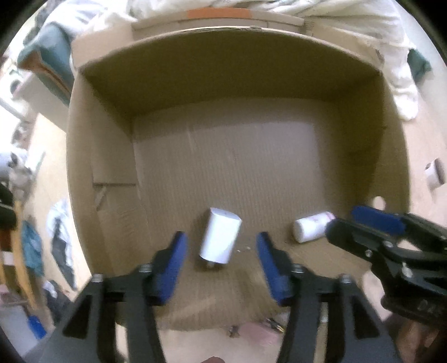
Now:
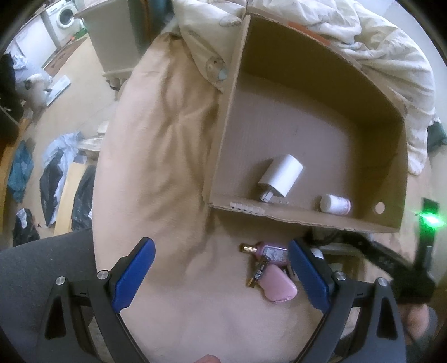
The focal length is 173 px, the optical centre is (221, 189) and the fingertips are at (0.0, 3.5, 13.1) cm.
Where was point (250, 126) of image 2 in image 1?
[171, 180]
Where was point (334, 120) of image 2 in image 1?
[287, 110]
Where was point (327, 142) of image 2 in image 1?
[284, 147]
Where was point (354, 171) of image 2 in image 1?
[337, 164]
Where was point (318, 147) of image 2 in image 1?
[271, 160]
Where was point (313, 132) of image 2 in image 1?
[258, 145]
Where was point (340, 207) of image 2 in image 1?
[319, 229]
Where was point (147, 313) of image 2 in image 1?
out of view
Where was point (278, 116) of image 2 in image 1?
[201, 148]
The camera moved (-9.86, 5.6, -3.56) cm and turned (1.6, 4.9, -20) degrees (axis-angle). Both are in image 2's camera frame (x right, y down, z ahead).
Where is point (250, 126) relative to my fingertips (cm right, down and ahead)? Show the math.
Match in image 1: (171, 180)
Lens distortion: small
Corrected for the turn = (171, 180) rotated by (-1.6, -4.9, 20) degrees = (160, 165)
Parallax in x = 160 - 250 = -90 px
Pixels from centre = 160 - 221 = -61 px
Depth = (focal length · move right - pixels from centre · move ahead) / parallax = (173 · (-9.86) - (-61) · (-3.56)) / (-90) = (-1705.78 - 217.16) / (-90) = -1922.94 / (-90) = 21.4 cm
Right of the camera ≈ 3.8 cm
Down from the camera ≈ -8.4 cm
Offset = (right, down, depth) - fingertips = (3.8, -8.4, 21.4) - (0.0, 3.5, 13.1) = (3.8, -11.9, 8.3) cm
Between the fingers? no
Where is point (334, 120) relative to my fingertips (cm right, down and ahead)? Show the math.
Match in image 1: (287, 110)
Lens distortion: too large to triangulate
Estimated depth ≈ 22.6 cm
Right of the camera ≈ 18.9 cm
Down from the camera ≈ -11.6 cm
Offset = (right, down, depth) - fingertips = (18.9, -11.6, 22.6) - (0.0, 3.5, 13.1) = (18.9, -15.1, 9.5) cm
Between the fingers? no
